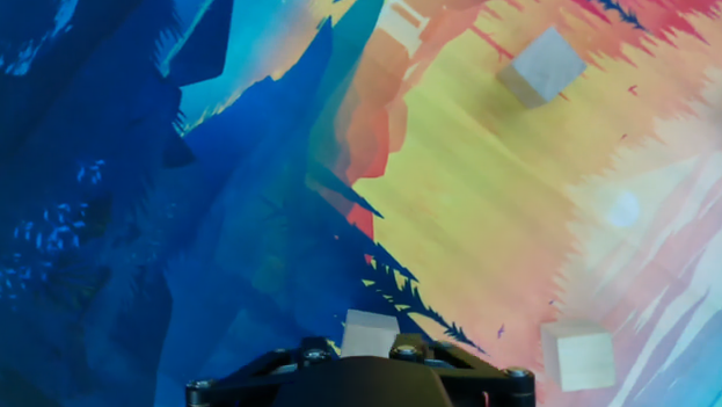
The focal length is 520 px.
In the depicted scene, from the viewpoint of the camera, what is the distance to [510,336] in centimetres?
31.6

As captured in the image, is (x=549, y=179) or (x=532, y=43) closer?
(x=532, y=43)

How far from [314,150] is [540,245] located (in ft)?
0.48

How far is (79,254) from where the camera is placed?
0.31 m

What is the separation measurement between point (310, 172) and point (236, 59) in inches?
3.04

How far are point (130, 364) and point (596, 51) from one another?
332 millimetres

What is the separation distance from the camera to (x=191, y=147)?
0.31 meters

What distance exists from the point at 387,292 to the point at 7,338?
230 mm

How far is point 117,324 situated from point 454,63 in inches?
9.95

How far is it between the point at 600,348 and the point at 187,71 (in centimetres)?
28.1

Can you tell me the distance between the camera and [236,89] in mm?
307

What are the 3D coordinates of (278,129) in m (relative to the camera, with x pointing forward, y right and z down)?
(0.308, -0.048, -0.044)

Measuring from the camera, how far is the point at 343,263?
0.31 m

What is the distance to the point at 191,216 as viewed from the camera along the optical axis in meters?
0.31

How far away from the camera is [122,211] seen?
0.31m

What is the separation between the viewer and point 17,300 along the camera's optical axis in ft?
1.03

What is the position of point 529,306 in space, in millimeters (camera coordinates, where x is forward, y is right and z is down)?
(315, 101, 62)

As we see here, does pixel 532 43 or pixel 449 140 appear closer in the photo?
pixel 532 43

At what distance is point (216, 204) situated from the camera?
0.31 metres

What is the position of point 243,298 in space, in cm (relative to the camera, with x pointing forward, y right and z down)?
(31.4, -7.0, 5.7)
